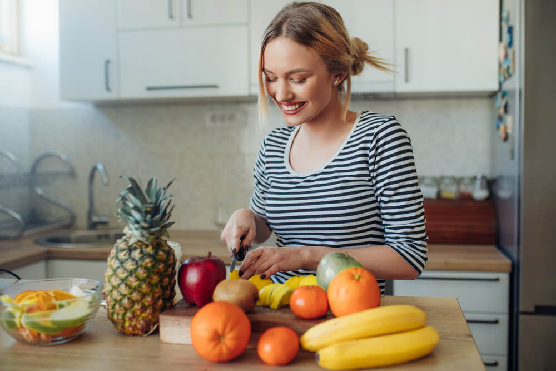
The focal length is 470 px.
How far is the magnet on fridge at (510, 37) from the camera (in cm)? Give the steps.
Endpoints: (510, 25), (509, 47)
Real size ≈ 9.4 cm
Size in the image = √((510 − 509)² + (47 − 25)²) = 22 px
Depth = focal length × real size ÷ size in the image = 470 × 9.4 ÷ 22 = 200.8 cm
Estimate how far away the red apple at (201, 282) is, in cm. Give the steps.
Endpoints: (201, 256), (201, 307)
Real size ≈ 9.0 cm
Size in the image = 307 − 256 = 51 px
Depth = focal length × real size ÷ size in the image = 470 × 9.0 ÷ 51 = 82.9 cm
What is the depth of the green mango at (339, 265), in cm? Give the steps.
Endpoints: (317, 284), (354, 259)
Real size ≈ 8.3 cm
Size in the image = √((354 − 317)² + (284 − 259)²) = 45 px
Depth = focal length × real size ÷ size in the image = 470 × 8.3 ÷ 45 = 86.7 cm
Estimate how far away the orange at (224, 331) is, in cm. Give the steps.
Endpoints: (189, 331), (251, 331)
Real size ≈ 9.4 cm
Size in the image = 251 − 189 = 62 px
Depth = focal length × real size ÷ size in the image = 470 × 9.4 ÷ 62 = 71.3 cm
